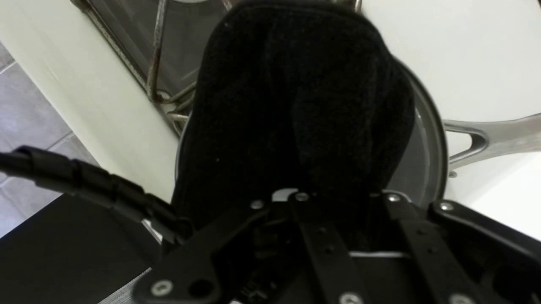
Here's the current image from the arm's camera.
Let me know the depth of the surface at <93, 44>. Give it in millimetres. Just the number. 283
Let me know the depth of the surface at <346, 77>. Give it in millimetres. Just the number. 134
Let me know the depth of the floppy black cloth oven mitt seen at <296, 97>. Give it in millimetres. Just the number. 142
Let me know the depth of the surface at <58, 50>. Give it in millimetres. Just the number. 277
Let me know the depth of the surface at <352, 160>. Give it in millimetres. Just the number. 143
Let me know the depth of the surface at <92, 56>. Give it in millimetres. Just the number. 284
